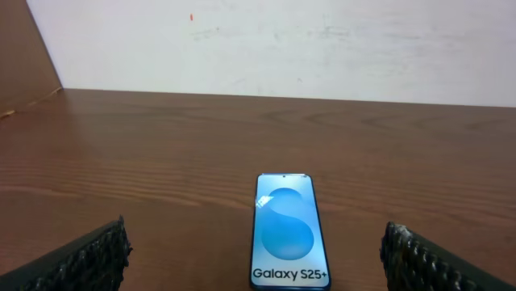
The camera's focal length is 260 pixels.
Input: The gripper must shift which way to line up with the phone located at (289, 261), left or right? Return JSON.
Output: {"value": "right"}
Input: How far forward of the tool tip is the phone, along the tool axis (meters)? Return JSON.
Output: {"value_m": 0.107}
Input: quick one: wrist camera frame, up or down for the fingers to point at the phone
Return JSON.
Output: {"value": "down"}
